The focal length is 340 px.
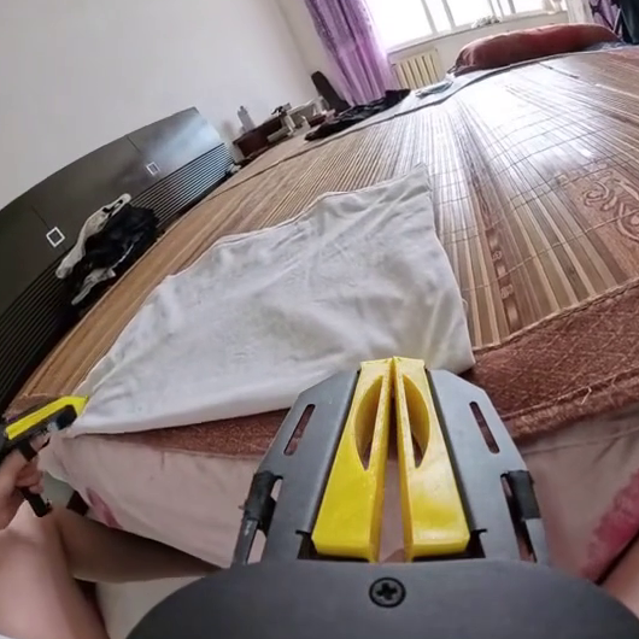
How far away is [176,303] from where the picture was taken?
1.752 ft

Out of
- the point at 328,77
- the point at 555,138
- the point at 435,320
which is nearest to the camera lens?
the point at 435,320

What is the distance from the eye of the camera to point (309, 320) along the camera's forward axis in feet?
1.049

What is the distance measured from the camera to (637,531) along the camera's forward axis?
9.8cm

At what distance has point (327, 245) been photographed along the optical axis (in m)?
0.425

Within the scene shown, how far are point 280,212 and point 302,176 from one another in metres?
0.244

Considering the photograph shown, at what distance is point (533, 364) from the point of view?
0.551 ft

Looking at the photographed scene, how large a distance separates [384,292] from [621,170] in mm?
251

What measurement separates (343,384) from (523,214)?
271 mm

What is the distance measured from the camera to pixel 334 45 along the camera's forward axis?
3225 mm

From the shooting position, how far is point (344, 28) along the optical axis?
3079 millimetres

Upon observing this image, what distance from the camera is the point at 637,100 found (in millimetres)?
313

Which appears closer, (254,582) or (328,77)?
(254,582)

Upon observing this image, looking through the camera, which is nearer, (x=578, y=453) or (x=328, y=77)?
(x=578, y=453)

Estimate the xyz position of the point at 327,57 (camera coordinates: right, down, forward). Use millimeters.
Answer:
(-52, -3115, 3394)

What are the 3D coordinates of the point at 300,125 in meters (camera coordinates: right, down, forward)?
(-0.199, -1.509, 2.456)

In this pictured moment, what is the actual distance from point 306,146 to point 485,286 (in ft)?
4.205

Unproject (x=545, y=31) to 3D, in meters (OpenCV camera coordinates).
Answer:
(0.853, -1.211, 0.881)

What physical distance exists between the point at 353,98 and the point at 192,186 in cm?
269.6

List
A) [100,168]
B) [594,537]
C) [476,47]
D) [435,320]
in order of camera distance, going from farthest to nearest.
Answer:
[100,168]
[476,47]
[435,320]
[594,537]

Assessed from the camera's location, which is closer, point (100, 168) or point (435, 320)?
point (435, 320)

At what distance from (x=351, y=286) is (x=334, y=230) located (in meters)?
0.148

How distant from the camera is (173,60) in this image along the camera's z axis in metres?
1.952
